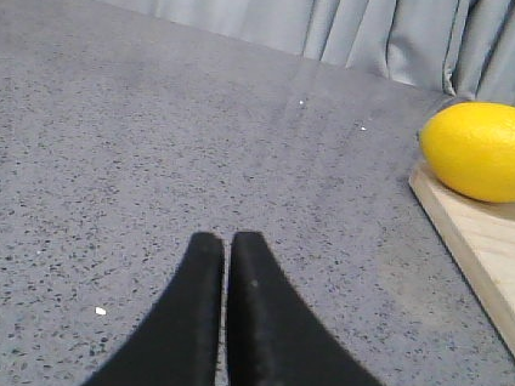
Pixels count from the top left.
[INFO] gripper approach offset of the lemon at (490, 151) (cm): 25
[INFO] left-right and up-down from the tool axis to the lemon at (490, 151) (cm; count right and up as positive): +17, -9
